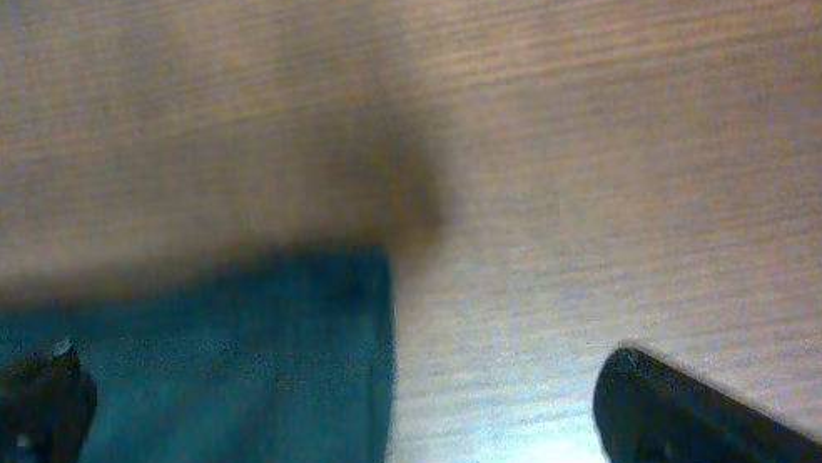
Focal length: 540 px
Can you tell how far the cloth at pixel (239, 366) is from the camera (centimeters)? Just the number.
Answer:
13.9
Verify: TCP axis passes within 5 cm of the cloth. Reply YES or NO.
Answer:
YES.
